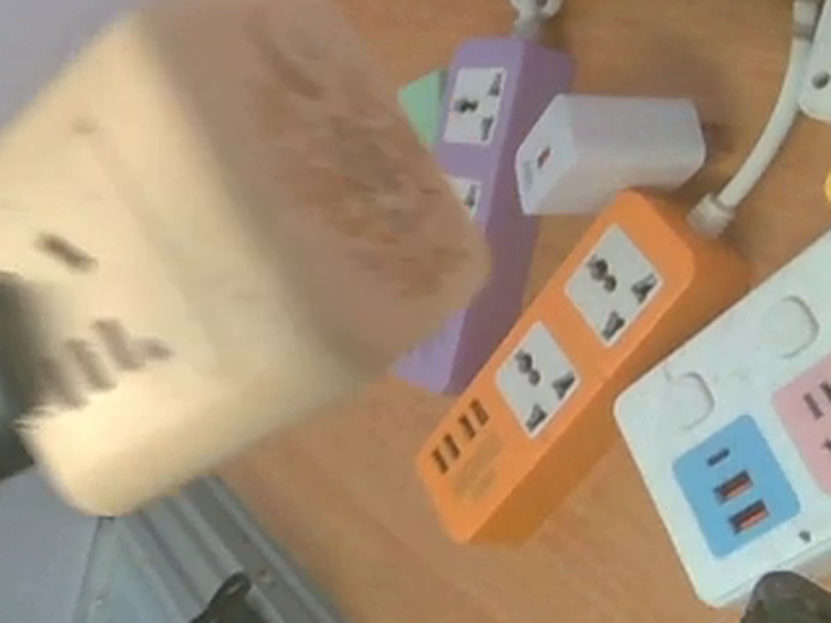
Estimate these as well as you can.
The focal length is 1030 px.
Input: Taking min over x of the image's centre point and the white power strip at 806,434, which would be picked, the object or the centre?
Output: The centre
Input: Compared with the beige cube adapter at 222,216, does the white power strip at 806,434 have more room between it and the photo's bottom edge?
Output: No
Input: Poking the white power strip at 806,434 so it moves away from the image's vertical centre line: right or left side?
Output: Left
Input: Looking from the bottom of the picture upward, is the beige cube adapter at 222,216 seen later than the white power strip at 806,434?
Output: Yes
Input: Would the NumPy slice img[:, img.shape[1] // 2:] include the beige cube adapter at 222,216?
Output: No
